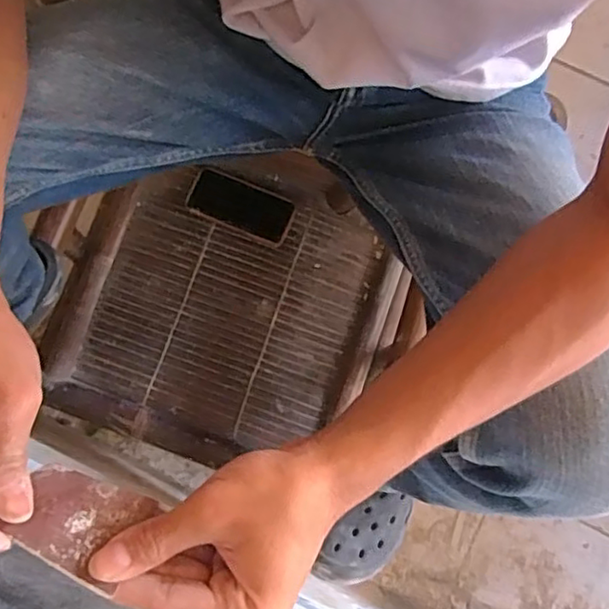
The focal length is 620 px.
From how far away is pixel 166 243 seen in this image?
987 mm

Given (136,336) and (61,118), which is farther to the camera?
(136,336)

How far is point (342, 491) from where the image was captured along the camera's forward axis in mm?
299

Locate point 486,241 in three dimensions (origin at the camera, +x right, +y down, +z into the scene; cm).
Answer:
(12.4, -4.3, 43.4)

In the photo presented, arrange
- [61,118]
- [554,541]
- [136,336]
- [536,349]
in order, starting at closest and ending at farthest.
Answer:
[536,349] → [61,118] → [136,336] → [554,541]

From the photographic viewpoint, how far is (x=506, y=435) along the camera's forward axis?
38.0 cm

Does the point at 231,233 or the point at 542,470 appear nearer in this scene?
the point at 542,470

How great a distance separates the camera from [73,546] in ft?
0.912

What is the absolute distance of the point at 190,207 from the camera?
3.265ft

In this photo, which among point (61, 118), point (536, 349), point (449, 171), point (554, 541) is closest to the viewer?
point (536, 349)

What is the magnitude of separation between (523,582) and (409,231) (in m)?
1.097

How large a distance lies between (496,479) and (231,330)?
619 mm

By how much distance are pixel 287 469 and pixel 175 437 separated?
26.80 inches

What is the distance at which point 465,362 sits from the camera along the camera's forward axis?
1.052ft

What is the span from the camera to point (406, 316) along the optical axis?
0.874 metres

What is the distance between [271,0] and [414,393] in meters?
0.303

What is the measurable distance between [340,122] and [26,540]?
0.373m

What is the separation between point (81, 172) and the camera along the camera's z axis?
0.450 meters

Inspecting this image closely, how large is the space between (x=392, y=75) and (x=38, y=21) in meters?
0.244

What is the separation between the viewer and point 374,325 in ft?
3.291

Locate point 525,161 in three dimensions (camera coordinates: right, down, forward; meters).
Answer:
(0.157, -0.102, 0.456)

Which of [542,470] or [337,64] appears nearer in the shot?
[542,470]

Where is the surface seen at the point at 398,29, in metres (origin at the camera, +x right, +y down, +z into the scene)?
(0.059, -0.175, 0.399)
